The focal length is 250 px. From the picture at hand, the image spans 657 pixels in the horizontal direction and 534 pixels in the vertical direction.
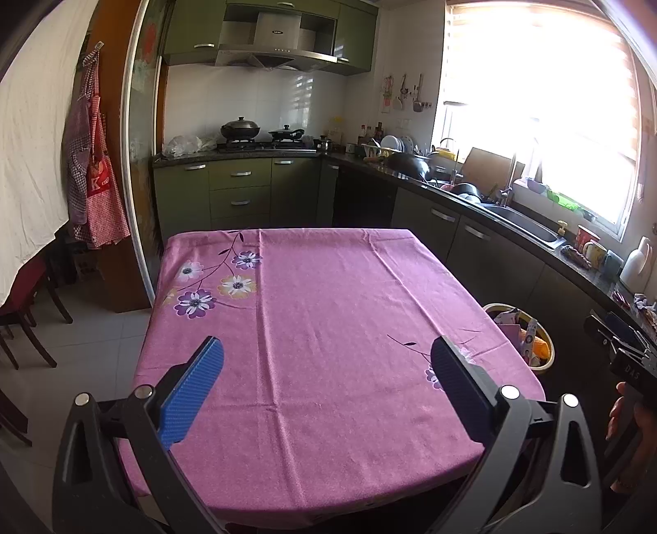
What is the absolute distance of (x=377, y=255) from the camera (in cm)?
58.3

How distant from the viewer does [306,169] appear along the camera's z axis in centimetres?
185.0

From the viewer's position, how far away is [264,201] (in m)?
1.836

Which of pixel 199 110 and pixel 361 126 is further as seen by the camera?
pixel 361 126

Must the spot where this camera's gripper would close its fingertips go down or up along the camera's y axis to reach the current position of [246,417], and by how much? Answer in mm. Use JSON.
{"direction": "down", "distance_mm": 127}

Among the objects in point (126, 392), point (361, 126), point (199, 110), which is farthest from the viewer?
point (361, 126)

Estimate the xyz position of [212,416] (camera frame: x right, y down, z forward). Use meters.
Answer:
(-0.125, 0.161, 0.222)

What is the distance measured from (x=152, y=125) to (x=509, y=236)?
2188 mm

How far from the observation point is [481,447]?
20.1 cm

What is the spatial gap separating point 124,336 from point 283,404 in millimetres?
1356

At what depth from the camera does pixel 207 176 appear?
1535 millimetres

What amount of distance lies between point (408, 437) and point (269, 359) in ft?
0.643

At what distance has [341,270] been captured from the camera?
511 mm

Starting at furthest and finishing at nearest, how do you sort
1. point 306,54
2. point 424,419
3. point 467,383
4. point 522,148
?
point 306,54, point 522,148, point 424,419, point 467,383

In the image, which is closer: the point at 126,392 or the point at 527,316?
the point at 527,316

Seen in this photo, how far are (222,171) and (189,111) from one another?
765 millimetres

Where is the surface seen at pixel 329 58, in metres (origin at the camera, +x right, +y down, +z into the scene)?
(0.031, -1.661, 1.484)

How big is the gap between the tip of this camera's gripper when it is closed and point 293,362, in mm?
201

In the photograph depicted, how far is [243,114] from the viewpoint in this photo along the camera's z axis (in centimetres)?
182.0

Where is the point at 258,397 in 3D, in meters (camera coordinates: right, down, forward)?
(-0.078, 0.146, 0.256)

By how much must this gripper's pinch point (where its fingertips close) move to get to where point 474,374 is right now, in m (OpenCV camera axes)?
(0.054, 0.004, -0.056)

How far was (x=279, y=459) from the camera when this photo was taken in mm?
195

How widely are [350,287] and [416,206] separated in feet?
2.733

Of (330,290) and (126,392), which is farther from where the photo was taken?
(126,392)

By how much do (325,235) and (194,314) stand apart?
0.357 meters

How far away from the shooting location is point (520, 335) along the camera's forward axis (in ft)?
1.348

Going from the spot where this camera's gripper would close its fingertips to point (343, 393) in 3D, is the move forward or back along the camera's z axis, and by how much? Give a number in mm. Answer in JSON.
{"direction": "forward", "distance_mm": 144}
